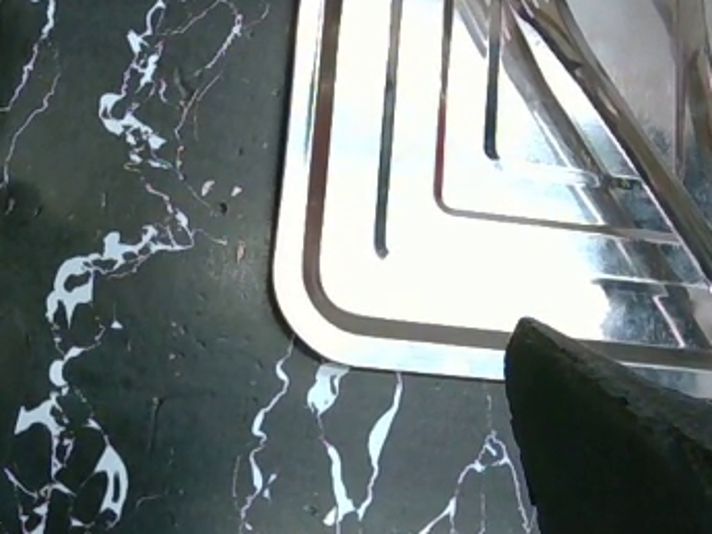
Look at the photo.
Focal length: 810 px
- What's the depth of point 477,267 in this frame? Roughly is fine.
- around 340 mm
- Give me the depth of point 108,530. Roughly is fine.
- around 299 mm
- What's the z-distance of point 397,493 from the camera? Roughly is fine.
- around 323 mm
- Distance, point 108,530 to point 397,493? Roughly is fine.
- around 111 mm
- I'd like the distance from the camera to point 335,384. Roughly is fine.
- around 323 mm
